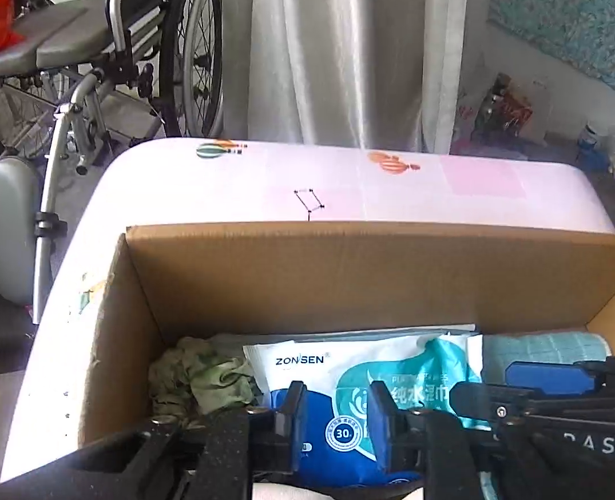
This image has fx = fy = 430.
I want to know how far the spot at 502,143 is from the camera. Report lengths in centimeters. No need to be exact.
That's 137 centimeters.
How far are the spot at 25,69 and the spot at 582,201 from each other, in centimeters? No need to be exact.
I get 93 centimeters.
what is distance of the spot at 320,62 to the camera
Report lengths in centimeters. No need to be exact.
The spot at 320,62 sits about 77 centimeters away.
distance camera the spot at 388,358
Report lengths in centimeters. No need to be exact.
It's about 24 centimeters away.
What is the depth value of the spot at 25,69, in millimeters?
It's roughly 605 millimeters from the lens.
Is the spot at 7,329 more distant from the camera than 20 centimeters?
yes
